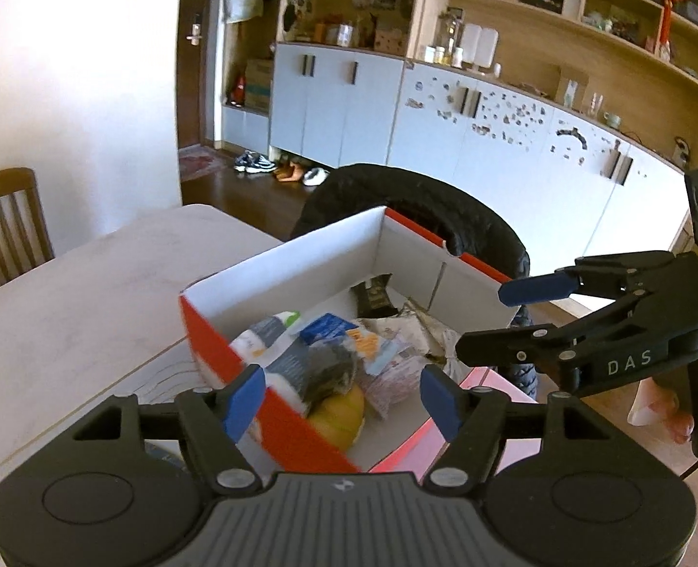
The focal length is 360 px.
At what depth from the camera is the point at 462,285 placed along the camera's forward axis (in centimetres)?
41.3

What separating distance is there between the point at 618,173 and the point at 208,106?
9.668 feet

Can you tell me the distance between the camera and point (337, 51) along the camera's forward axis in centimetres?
186.4

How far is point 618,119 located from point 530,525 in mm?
2112

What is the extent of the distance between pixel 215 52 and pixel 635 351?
3123 mm

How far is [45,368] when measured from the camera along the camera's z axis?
11.74 inches

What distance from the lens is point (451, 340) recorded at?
38.3 cm

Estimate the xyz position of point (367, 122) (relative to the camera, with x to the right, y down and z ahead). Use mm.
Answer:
(113, -943, 1986)

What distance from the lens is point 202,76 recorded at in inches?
98.58

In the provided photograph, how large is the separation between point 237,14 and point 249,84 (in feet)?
2.064

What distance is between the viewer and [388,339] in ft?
1.196

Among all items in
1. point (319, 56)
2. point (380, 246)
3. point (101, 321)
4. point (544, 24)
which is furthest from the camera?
point (319, 56)

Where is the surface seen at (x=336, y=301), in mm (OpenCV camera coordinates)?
(-16, 23, 459)

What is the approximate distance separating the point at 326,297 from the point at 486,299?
0.638 ft

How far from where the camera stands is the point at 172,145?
114.9cm

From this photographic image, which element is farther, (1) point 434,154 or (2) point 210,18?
(2) point 210,18

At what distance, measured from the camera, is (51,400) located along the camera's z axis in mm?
273

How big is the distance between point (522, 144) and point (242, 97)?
80.95 inches

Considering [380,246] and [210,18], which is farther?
[210,18]

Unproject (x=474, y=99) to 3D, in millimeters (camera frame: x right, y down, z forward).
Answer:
(627, -920, 1575)

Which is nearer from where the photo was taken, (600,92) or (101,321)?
(101,321)

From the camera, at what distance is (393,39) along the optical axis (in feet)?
5.882

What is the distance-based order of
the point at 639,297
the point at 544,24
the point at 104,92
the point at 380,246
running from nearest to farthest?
the point at 639,297 → the point at 380,246 → the point at 104,92 → the point at 544,24
